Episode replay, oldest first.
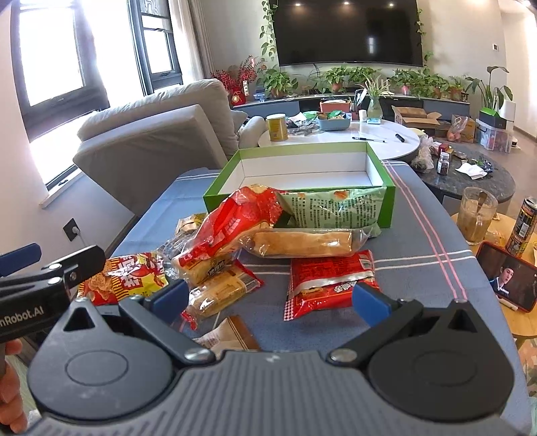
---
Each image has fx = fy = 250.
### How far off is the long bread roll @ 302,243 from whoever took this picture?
around 25.9 centimetres

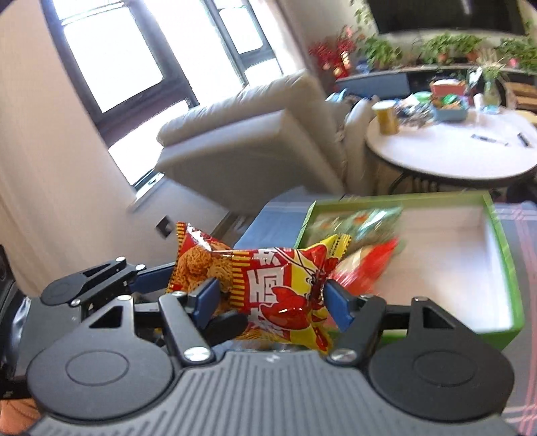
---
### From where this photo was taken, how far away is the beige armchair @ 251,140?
around 53.7 centimetres

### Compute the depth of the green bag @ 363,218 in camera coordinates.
around 30.0 centimetres

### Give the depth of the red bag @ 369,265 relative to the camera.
around 25.4 centimetres

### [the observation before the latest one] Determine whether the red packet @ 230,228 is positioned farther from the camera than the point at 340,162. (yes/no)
no

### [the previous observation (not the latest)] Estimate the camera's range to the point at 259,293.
around 27.9 centimetres

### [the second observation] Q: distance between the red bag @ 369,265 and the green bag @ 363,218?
around 7.0 centimetres

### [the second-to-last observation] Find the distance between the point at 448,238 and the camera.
around 29.3 centimetres

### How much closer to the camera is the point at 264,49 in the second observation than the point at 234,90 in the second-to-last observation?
39.5 centimetres

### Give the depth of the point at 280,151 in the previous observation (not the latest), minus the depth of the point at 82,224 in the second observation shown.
-31.9 centimetres

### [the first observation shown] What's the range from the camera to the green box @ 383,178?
around 34.3 centimetres

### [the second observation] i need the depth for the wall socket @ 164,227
around 115.0 centimetres

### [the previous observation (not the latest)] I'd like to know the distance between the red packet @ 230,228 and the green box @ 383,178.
around 23.8 centimetres

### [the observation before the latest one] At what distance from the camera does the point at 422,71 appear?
around 194.5 centimetres

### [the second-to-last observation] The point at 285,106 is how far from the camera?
around 227.9 centimetres

